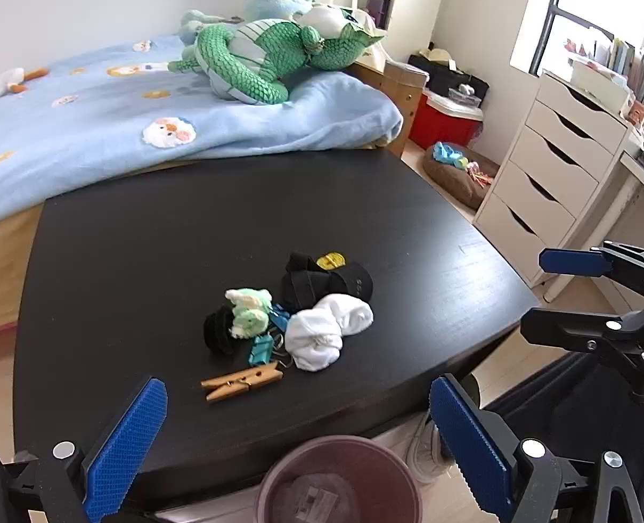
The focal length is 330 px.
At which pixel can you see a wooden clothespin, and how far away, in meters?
(241, 382), 0.220 meters

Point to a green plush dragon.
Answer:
(272, 56)

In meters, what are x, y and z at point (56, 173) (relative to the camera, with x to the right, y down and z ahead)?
(-0.376, -0.138, 0.346)

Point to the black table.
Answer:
(135, 260)

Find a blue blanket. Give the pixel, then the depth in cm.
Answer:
(82,132), 41.5 cm

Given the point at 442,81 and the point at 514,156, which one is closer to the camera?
the point at 514,156

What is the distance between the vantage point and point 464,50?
57.45 inches

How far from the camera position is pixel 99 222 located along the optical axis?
329 mm

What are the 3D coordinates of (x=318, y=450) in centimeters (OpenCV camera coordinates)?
(-0.2, 24.7, 38.1)

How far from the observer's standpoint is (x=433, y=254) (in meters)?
0.39

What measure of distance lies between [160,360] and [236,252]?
0.14 meters

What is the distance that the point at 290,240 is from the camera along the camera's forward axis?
0.36 metres

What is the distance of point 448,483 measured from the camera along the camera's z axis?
0.52 m

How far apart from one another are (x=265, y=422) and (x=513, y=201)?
1124mm

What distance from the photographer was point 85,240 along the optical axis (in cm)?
30.4

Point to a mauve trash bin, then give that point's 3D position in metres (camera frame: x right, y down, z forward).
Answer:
[336,509], at (0.033, 0.410, 0.431)

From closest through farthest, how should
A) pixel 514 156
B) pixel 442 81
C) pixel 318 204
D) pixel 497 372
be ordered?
pixel 318 204, pixel 497 372, pixel 514 156, pixel 442 81

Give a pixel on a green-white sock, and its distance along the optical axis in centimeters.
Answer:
(249, 313), 24.6 centimeters

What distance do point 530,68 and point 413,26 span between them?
694 mm

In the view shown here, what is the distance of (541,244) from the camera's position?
94.1 cm

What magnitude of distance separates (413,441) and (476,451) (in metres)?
0.60

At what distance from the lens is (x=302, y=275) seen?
28.1 centimetres

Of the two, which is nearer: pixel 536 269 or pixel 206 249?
pixel 206 249
